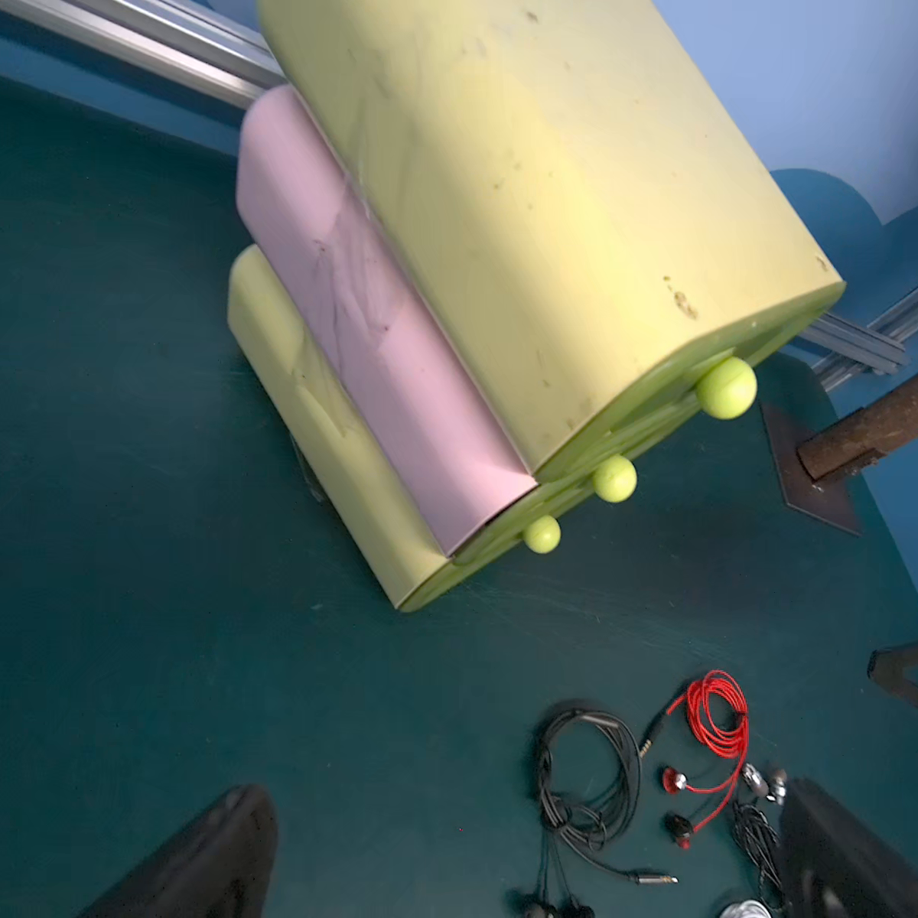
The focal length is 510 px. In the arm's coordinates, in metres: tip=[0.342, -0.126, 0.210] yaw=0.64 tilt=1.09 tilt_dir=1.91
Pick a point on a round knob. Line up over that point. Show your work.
Round knob: pixel (727, 387)
Where the gripper would land: (323, 804)
Gap right in the picture ≈ 0.098 m
Gap up in the picture ≈ 0.135 m
Picture right, in the arm's axes = (cos(yaw), sin(yaw)) = (cos(0.64), sin(0.64)) = (0.802, 0.597)
Picture up, in the arm's axes = (-sin(yaw), cos(yaw)) = (-0.597, 0.802)
Move = gap right × picture right + gap up × picture up = 0.098 × (0.802, 0.597) + 0.135 × (-0.597, 0.802) = (-0.002, 0.167) m
Goal = tip + move = (0.342, -0.126) + (-0.002, 0.167) = (0.340, 0.041) m
Length of the move = √((-0.002)² + 0.167²) = 0.167 m
Lined up already (within 0.02 m)? 0.167 ≥ 0.02, so no
